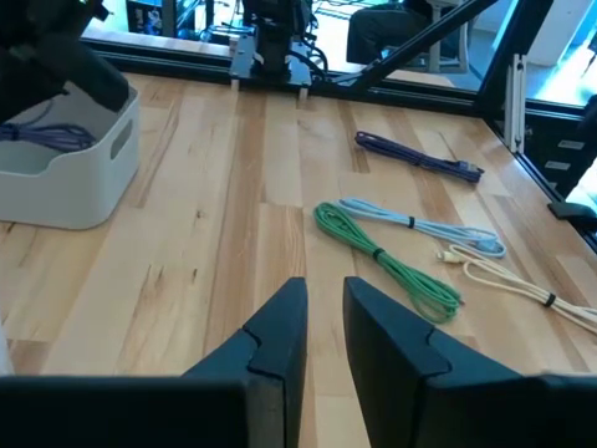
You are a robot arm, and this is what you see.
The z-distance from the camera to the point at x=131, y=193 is 392 millimetres.
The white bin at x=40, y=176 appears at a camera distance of 301 millimetres.
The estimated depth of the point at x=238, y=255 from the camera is 351 millimetres.
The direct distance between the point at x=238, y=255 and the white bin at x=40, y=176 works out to 165 millimetres.
